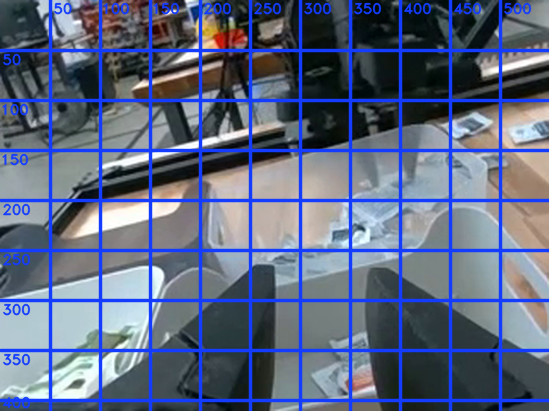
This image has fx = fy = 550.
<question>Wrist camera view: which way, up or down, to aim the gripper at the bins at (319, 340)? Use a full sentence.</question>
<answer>In the wrist camera frame, the gripper points at the bins at (319, 340) by going down.</answer>
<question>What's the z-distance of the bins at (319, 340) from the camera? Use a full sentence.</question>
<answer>The distance between the camera and the bins at (319, 340) comes out to 0.369 m.</answer>
